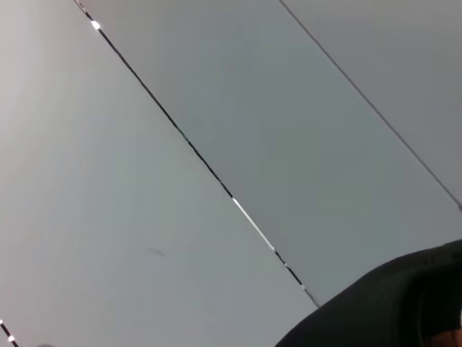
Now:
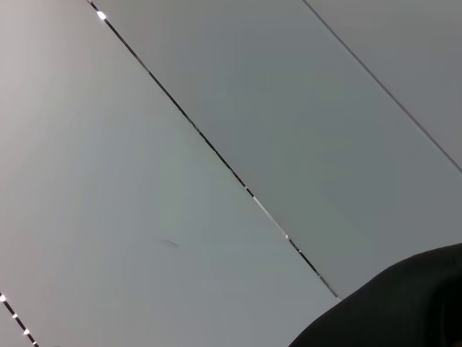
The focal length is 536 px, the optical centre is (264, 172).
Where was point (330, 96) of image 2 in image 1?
[320, 111]
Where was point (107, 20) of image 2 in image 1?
[101, 30]
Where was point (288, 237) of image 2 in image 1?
[274, 249]
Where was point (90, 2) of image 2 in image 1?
[84, 11]
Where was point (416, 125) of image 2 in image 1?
[401, 141]
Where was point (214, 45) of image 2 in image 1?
[207, 59]
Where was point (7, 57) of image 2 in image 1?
[0, 63]
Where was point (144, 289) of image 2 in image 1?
[130, 297]
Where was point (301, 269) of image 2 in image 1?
[286, 281]
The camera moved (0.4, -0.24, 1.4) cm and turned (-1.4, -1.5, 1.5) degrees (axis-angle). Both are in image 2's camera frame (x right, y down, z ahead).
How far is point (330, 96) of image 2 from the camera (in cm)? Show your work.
Same point in image 1: (320, 111)
Lens distortion: small
With the camera's turn undone = (320, 111) rotated by (1.4, 1.5, -1.5) degrees = (333, 96)
Shift in x = 333 − 330 = 3 px, too small to triangulate
Estimated depth ≈ 67.7 cm
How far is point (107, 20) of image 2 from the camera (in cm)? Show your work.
Same point in image 1: (101, 30)
Lens distortion: small
With the camera's turn undone = (101, 30) rotated by (1.4, 1.5, -1.5) degrees = (111, 21)
Shift in x = 111 − 107 = 4 px, too small to triangulate
Estimated depth ≈ 99.3 cm
